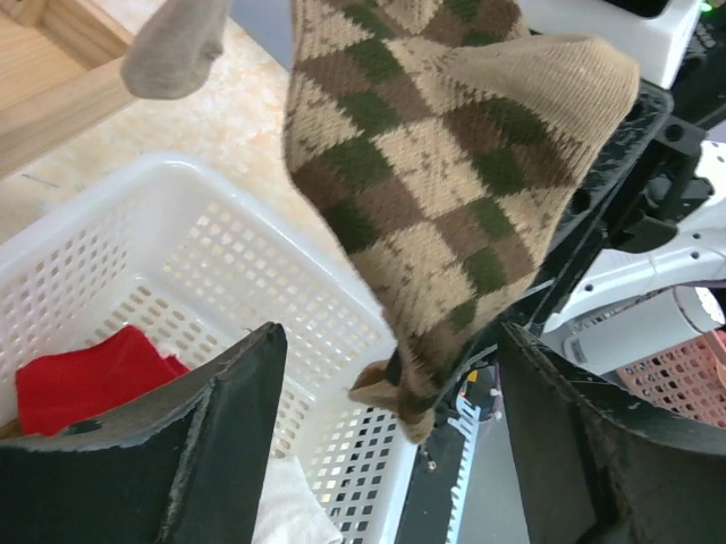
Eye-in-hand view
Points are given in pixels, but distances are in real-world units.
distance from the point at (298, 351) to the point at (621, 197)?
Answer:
Around 0.290 metres.
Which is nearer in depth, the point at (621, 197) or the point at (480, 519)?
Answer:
Closer: the point at (621, 197)
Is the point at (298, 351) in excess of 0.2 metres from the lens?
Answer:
yes
